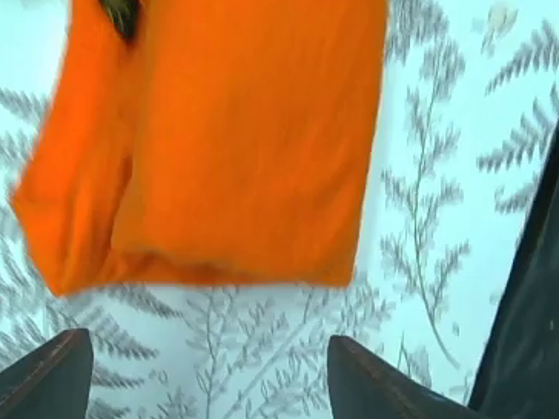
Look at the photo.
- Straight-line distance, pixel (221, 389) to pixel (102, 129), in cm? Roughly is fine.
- 11 centimeters
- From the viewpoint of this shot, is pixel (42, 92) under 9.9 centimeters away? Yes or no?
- no
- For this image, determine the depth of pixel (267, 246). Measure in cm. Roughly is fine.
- 17 centimeters
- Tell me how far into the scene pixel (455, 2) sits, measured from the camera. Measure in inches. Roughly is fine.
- 10 inches
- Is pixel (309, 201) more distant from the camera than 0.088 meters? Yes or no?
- yes
